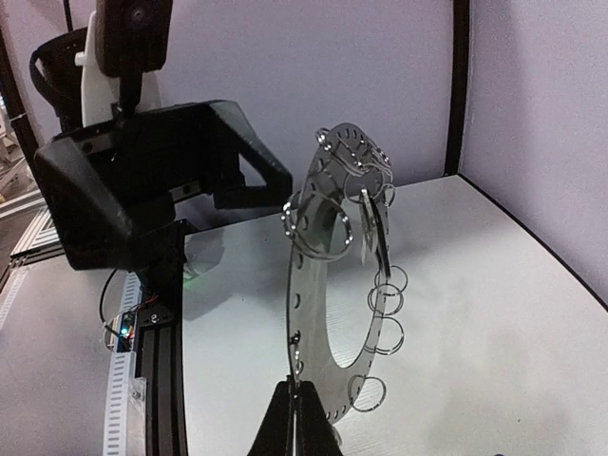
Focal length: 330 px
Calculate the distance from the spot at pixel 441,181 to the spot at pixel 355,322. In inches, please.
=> That's roughly 19.2 inches.
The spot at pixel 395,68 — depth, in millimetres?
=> Its depth is about 659 millimetres.
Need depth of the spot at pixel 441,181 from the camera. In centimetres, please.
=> Around 77.1 centimetres.
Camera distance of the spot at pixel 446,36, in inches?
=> Around 25.0 inches.
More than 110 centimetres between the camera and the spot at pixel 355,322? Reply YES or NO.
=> NO
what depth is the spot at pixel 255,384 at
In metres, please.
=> About 0.405 metres.
